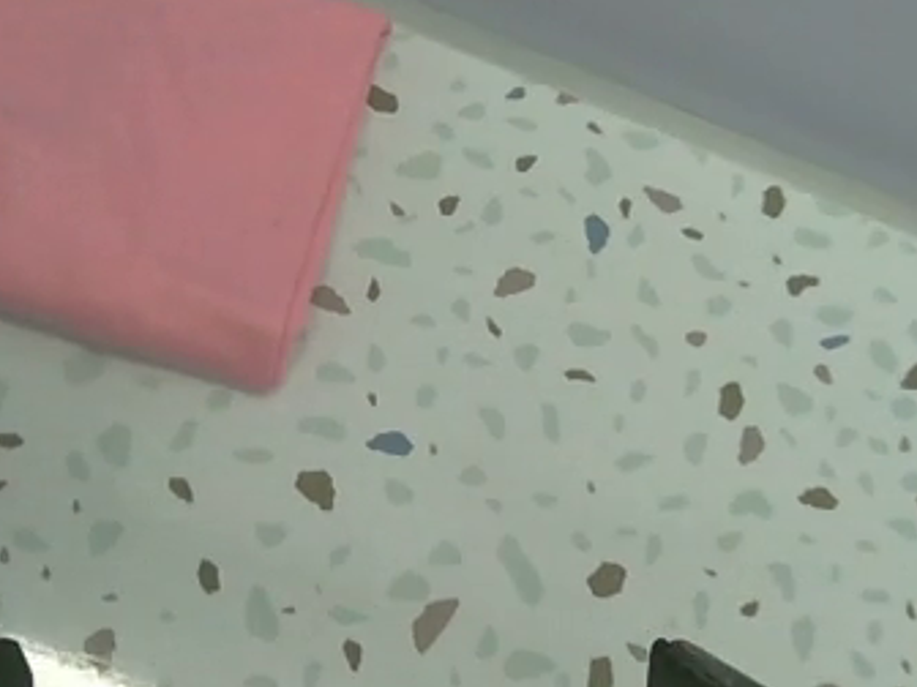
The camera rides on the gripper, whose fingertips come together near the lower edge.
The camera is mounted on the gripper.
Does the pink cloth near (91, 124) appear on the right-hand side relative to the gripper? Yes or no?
no
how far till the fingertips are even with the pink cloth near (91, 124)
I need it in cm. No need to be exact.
34 cm more.
